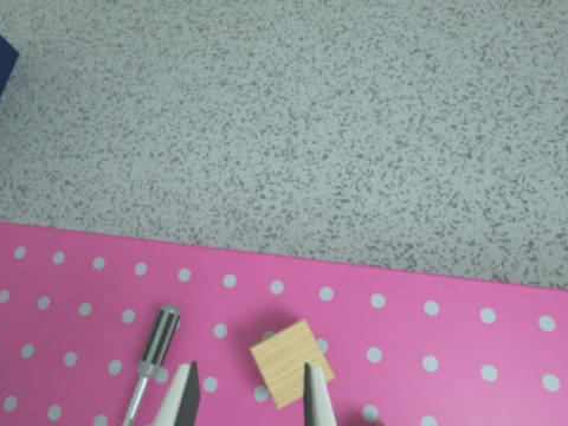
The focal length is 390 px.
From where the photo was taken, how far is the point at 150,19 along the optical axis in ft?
4.166

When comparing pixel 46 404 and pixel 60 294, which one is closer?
pixel 46 404

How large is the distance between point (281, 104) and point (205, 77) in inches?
10.11

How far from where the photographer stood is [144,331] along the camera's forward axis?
0.287 metres

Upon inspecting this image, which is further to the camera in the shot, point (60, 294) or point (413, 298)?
point (60, 294)

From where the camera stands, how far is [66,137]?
1146mm

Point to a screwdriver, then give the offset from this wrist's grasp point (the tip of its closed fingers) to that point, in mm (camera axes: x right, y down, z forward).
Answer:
[153, 356], offset (-80, 46, 143)

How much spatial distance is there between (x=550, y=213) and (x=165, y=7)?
1.276 meters

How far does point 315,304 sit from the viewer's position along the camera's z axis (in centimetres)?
28.1

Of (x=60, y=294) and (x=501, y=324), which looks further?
(x=60, y=294)

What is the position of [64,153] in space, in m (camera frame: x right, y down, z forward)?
(-0.646, -0.176, 1.128)

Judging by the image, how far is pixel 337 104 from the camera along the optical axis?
108.7 centimetres

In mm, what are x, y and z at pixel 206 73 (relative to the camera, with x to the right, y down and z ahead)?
(-235, -420, 1171)

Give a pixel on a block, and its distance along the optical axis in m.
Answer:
(288, 361), 0.234 m

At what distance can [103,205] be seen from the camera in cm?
105.7

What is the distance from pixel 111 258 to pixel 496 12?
127.2cm

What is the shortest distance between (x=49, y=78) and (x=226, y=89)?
595 millimetres

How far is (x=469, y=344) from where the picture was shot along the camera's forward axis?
0.860ft

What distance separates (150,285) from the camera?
29.8cm
